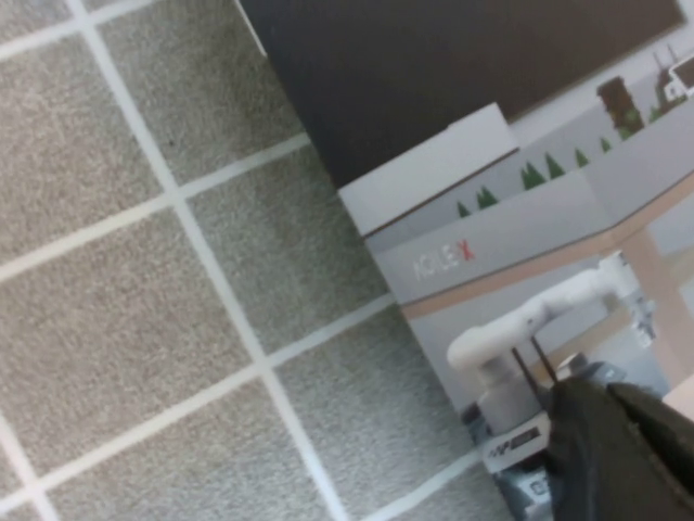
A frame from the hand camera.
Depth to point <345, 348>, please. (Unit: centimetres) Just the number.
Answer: 13.5
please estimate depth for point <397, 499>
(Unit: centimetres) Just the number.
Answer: 13.5
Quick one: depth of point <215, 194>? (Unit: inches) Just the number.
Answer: 5.2
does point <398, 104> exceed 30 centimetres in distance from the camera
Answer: no
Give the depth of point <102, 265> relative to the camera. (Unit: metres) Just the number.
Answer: 0.127
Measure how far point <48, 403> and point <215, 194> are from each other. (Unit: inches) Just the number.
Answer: 2.0
